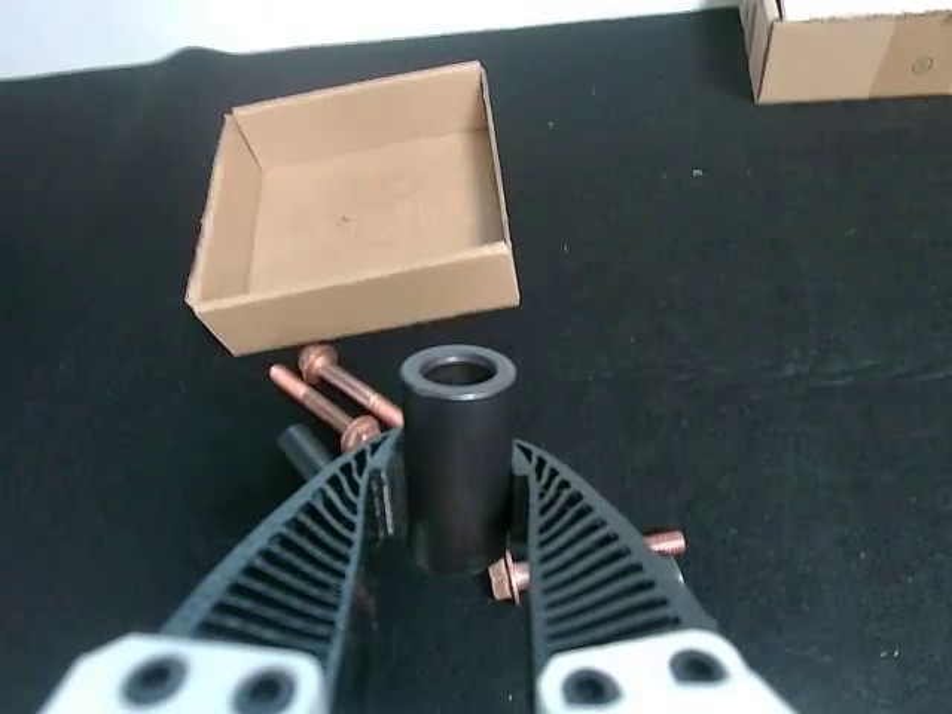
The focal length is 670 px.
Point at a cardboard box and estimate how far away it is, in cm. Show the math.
Pixel: (354, 219)
Edges: (199, 235), (501, 182)
Apparent span = √((501 - 199)² + (235 - 182)²) = 307 px
True span ≈ 16.5 cm
Distance from the camera = focal length × true span / apparent span = 670 × 16.5 / 307 = 36.0 cm
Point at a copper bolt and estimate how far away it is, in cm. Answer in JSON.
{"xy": [319, 365], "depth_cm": 32.6}
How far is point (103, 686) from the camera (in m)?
0.072
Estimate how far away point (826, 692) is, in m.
0.225
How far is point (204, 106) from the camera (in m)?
0.486
